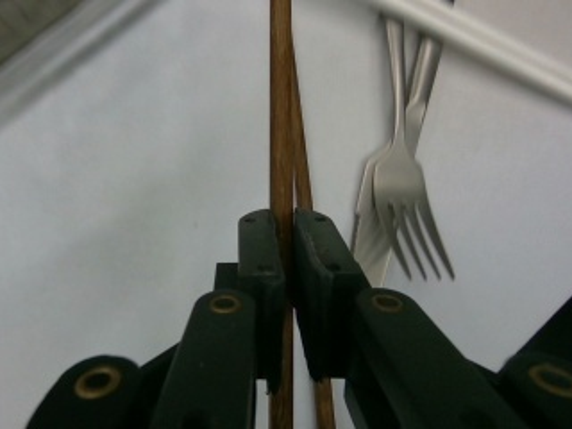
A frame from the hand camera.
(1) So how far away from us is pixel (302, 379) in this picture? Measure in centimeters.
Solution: Estimated at 16.7 centimeters.
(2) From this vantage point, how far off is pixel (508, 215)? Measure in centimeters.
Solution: Maybe 19.1 centimeters.
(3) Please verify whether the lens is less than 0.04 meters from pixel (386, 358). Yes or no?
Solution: No.
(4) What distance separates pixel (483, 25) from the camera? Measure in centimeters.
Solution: Depth: 20.4 centimeters.
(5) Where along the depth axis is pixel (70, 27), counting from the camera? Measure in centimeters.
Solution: 17.4 centimeters or so.
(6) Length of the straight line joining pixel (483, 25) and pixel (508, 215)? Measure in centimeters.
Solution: Looks like 9.6 centimeters.
